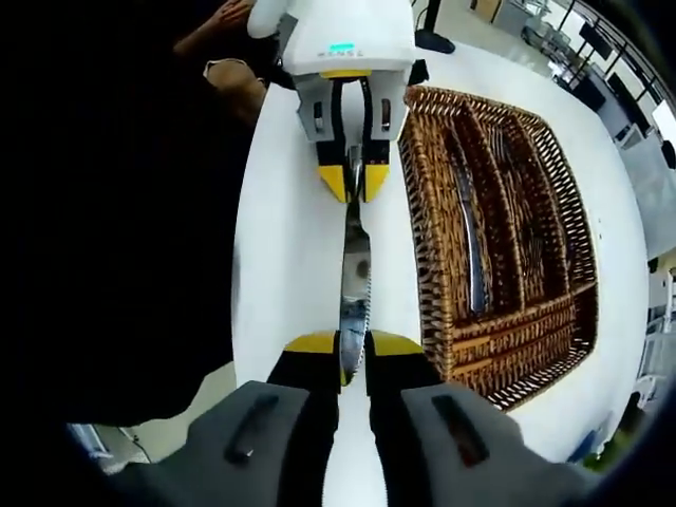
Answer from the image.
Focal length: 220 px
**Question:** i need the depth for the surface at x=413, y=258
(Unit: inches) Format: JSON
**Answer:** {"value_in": 8.1}

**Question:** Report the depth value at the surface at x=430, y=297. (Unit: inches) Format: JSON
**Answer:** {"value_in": 6.7}

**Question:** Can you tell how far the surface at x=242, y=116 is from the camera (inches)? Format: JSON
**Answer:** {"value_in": 20.2}

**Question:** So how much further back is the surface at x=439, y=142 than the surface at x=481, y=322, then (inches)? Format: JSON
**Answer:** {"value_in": 3.6}

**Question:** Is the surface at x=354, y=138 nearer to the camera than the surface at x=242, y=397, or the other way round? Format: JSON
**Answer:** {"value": "surface at x=242, y=397"}

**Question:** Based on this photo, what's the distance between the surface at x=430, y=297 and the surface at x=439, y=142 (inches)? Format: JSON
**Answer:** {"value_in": 7.2}

